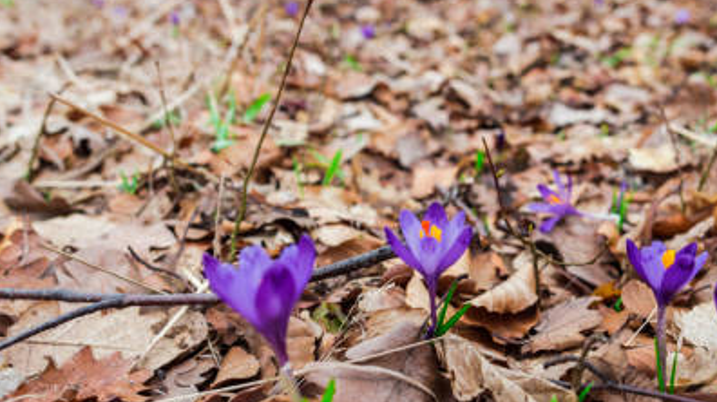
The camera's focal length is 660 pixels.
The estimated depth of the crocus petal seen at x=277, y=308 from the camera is 22.9 centimeters.
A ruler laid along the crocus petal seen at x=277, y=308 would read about 3.5 centimeters.
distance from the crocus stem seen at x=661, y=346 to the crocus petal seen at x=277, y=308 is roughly 15.3 centimeters
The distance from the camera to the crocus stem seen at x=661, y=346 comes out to 26.9 centimeters.
